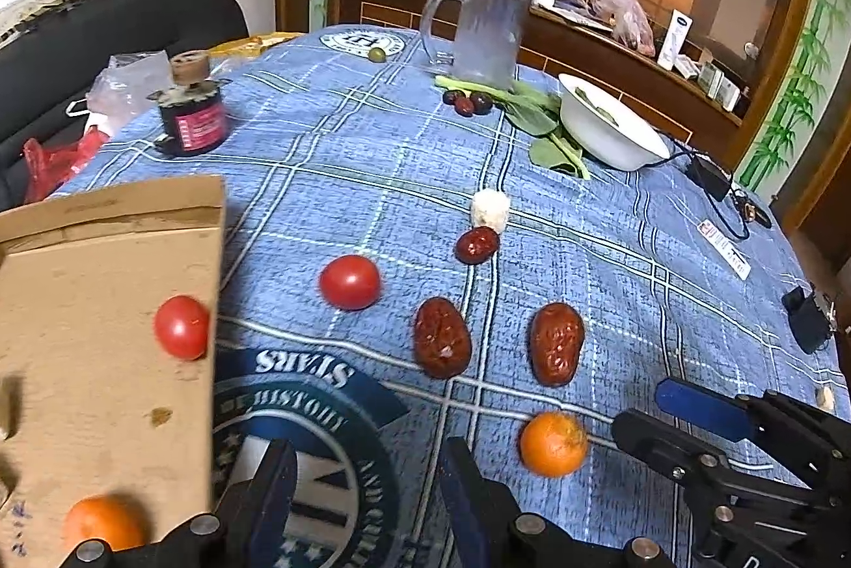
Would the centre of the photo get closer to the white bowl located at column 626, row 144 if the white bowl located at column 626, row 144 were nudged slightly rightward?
no
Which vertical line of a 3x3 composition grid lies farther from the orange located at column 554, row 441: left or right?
left
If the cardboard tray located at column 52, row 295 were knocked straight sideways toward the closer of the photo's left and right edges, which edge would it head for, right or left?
left
